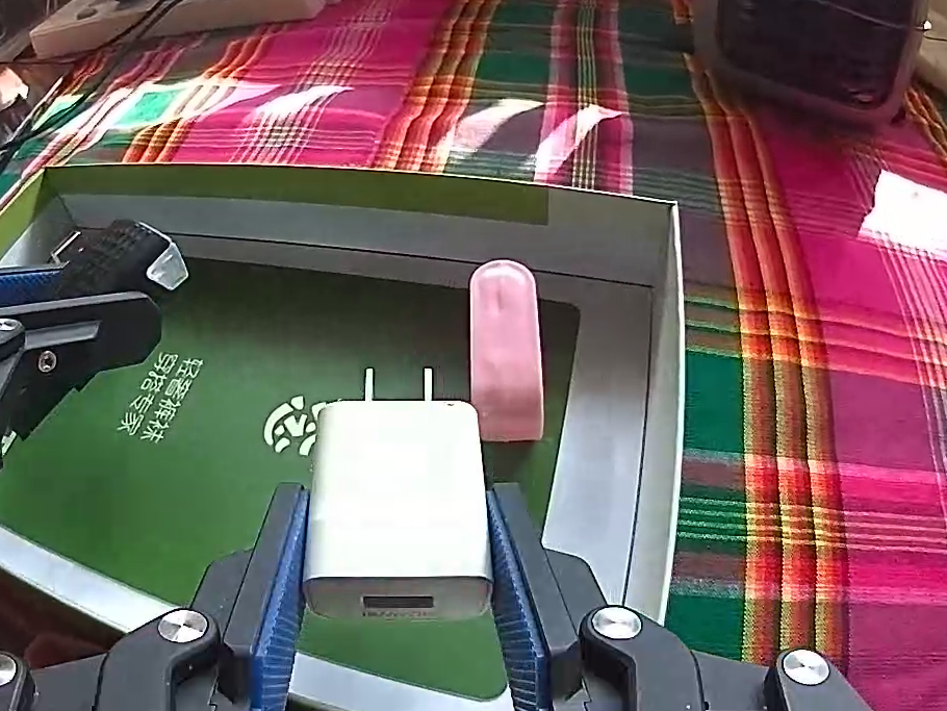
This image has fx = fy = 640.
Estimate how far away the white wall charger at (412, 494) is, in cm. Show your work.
Physical size ≈ 3.1 cm
Endpoints: (310, 494), (484, 494)
Size in pixels = 484 - 310 = 174 px
Distance = focal length * physical size / size in pixels = 640 * 3.1 / 174 = 11.4 cm
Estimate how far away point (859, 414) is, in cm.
15.6
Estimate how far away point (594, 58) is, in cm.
30.6
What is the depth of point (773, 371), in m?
0.171
